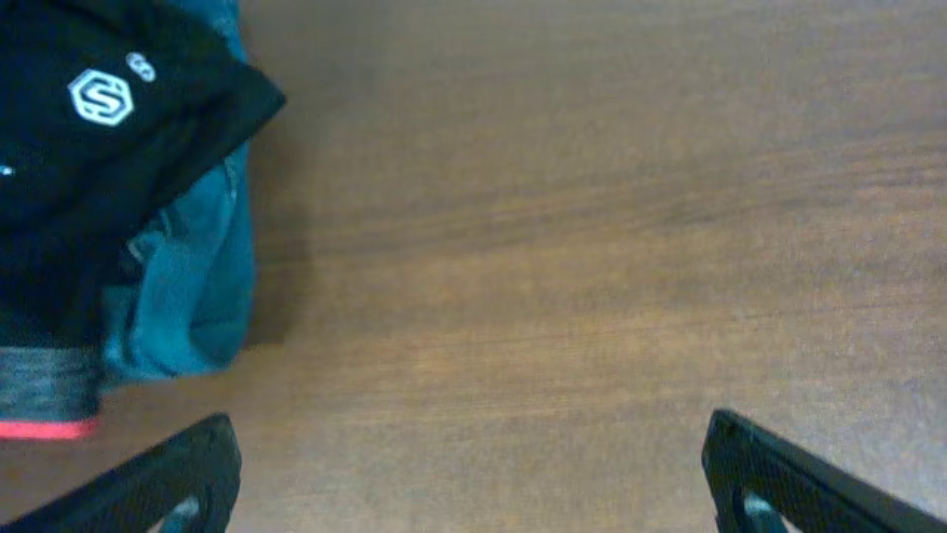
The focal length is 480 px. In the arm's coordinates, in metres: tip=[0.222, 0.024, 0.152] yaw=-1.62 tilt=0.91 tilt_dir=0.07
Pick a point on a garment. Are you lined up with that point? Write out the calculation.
Garment: at (133, 101)
Going straight down, the gripper lands at: (519, 474)
Error right in the picture ~ -0.174 m
Error up in the picture ~ 0.160 m
Picture right, in the arm's axes = (cos(yaw), sin(yaw)) = (cos(-1.62), sin(-1.62)) = (-0.049, -0.999)
Picture up, in the arm's axes = (-sin(yaw), cos(yaw)) = (0.999, -0.049)
Move = error right * picture right + error up * picture up = -0.174 * (-0.049, -0.999) + 0.160 * (0.999, -0.049) = (0.168, 0.166) m
Target = tip + move = (0.222, 0.024) + (0.168, 0.166) = (0.390, 0.190) m
Distance to move = sqrt(0.168**2 + 0.166**2) = 0.236 m
Lined up (within 0.02 m)? 0.236 >= 0.02, so no
